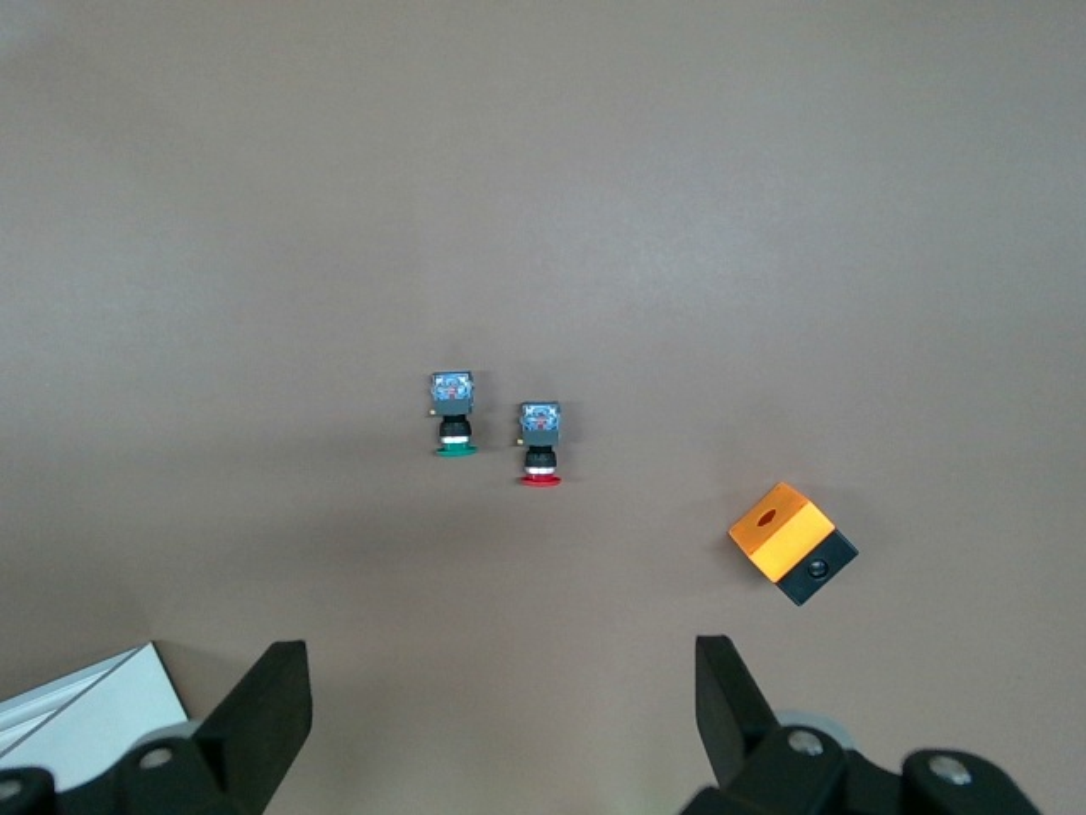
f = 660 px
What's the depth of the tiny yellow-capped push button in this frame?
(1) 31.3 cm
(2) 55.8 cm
2
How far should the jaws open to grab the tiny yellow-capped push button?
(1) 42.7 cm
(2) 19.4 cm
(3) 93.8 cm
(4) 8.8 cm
4
